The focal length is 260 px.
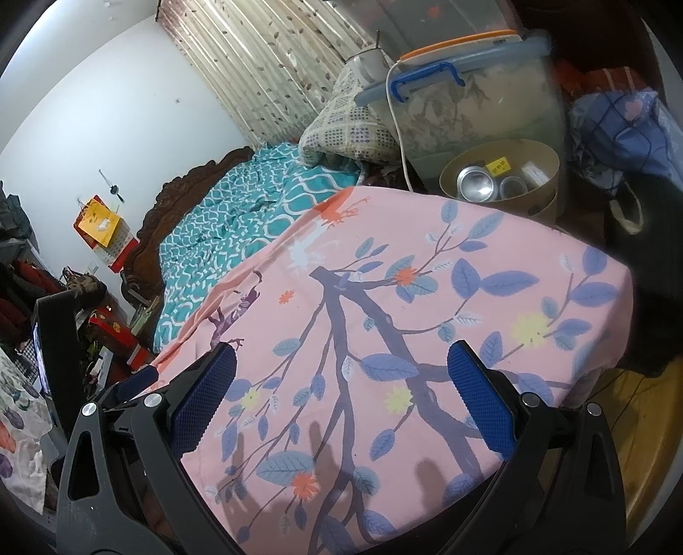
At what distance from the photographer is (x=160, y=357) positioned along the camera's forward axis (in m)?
0.595

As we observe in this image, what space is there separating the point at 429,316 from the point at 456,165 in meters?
0.346

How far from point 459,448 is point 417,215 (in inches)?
12.10

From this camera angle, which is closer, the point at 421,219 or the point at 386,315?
the point at 386,315

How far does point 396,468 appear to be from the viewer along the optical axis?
147 millimetres

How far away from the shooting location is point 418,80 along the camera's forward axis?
14.92 inches

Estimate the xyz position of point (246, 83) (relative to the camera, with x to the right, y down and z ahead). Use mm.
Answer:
(-759, -1535, 1600)

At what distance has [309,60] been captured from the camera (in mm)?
1157

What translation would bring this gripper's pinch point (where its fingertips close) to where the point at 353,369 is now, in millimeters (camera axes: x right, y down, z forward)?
(11, 52, 108)

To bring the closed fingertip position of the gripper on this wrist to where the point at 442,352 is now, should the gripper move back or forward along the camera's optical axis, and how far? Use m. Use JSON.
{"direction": "forward", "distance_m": 0.068}

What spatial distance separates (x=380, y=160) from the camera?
74.1 cm

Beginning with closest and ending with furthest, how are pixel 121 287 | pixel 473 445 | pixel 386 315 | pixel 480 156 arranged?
pixel 473 445 → pixel 386 315 → pixel 480 156 → pixel 121 287

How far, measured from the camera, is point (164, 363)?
56.5cm

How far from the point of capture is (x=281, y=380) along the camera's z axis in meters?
0.278

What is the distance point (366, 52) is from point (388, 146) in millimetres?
269

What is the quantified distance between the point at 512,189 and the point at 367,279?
0.240m

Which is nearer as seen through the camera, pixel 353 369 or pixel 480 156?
pixel 353 369

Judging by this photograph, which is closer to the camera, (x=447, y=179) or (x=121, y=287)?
(x=447, y=179)

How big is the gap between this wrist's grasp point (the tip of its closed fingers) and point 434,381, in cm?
10.1

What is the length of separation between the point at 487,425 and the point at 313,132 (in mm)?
815

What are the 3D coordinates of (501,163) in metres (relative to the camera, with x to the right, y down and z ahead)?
(0.252, -0.174, 0.331)

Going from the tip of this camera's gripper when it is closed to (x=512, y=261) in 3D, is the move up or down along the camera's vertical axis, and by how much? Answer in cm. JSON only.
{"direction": "up", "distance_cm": 4.8}

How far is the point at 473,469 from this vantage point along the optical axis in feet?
0.386

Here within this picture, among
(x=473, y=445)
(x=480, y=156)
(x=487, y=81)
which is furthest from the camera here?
(x=480, y=156)

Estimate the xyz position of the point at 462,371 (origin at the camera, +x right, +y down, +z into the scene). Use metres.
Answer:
(0.051, 0.041, 0.097)

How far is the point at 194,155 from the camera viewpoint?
1.996m
